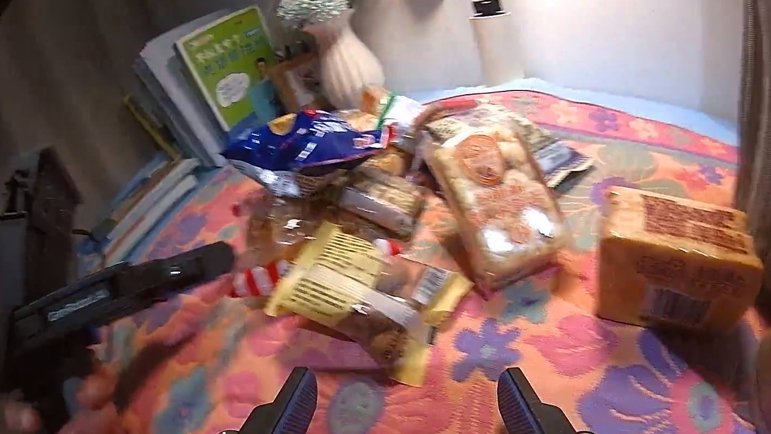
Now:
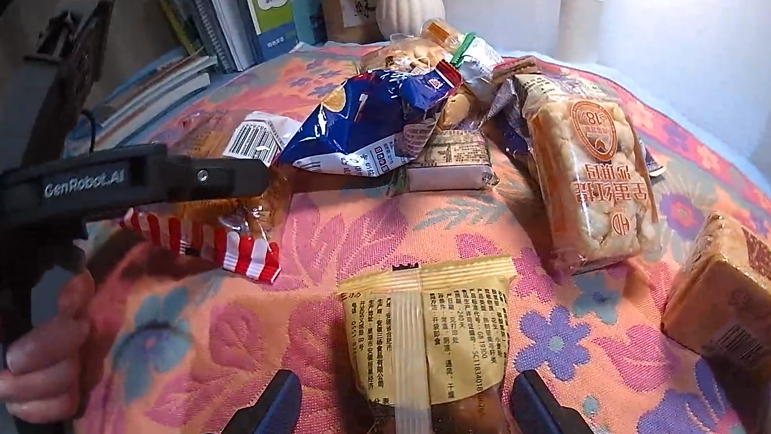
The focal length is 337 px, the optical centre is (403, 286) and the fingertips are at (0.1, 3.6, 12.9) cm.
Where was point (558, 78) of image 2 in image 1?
[466, 113]
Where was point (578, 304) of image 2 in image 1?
[507, 312]
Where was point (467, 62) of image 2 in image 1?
[387, 125]
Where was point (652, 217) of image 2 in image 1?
[558, 216]
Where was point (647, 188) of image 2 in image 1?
[546, 192]
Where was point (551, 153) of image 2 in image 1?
[448, 193]
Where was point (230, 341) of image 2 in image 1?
[241, 400]
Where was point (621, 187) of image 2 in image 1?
[515, 200]
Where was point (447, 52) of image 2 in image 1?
[375, 118]
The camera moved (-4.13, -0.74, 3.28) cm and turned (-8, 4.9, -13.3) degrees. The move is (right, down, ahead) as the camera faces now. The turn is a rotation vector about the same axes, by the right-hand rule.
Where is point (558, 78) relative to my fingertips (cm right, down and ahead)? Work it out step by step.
Same point in image 1: (466, 113)
Lens distortion: too large to triangulate
Depth ≈ 16.8 cm
Right of the camera ≈ 9.9 cm
Down from the camera ≈ -13.2 cm
Offset = (right, down, depth) − fingertips = (9.9, -13.2, 16.8) − (0.1, 3.6, 12.9) = (9.8, -16.8, 3.9) cm
Would closing now pinch that exact spot? no
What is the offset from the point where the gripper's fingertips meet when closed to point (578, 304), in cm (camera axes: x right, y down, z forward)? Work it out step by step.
Same point in image 1: (507, 312)
Lens distortion: too large to triangulate
Depth ≈ 13.4 cm
Right of the camera ≈ 7.7 cm
Down from the camera ≈ 0.8 cm
Offset = (right, down, depth) − fingertips = (7.7, 0.8, 13.4) − (0.1, 3.6, 12.9) = (7.6, -2.8, 0.5) cm
Would closing now pinch that exact spot? no
